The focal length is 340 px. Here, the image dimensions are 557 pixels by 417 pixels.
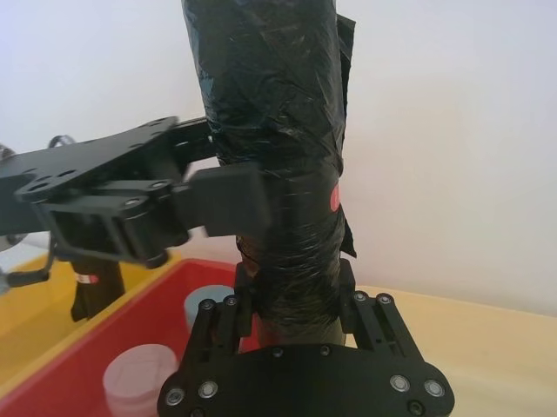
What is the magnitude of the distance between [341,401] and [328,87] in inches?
3.71

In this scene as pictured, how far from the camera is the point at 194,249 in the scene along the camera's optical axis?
1.511ft

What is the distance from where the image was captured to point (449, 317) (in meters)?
0.317

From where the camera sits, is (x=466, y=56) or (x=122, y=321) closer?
(x=466, y=56)

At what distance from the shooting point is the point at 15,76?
0.487 metres

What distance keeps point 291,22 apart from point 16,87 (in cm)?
57.2

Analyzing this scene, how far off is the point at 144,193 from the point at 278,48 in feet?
0.182

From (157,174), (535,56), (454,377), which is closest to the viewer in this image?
(157,174)

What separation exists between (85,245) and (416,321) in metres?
0.314

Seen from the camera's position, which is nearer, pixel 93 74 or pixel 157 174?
pixel 157 174

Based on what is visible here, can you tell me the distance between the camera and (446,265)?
1.083 ft

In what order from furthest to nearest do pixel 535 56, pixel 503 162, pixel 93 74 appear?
pixel 93 74
pixel 503 162
pixel 535 56

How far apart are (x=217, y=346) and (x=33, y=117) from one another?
0.538 metres

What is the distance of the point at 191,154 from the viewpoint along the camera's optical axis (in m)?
0.161

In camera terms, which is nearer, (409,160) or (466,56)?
(466,56)

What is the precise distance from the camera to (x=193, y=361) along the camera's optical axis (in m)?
0.123

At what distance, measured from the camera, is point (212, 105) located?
108 mm

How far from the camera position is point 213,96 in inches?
4.20

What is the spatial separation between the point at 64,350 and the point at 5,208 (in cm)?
19.9

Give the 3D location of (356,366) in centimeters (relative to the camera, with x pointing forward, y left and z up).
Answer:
(10.9, -2.4, -5.1)

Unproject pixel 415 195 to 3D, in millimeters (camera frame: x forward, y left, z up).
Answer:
(322, -128, 12)

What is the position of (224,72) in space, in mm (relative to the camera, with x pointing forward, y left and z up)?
(103, 17, 41)

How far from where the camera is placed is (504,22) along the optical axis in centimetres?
25.3
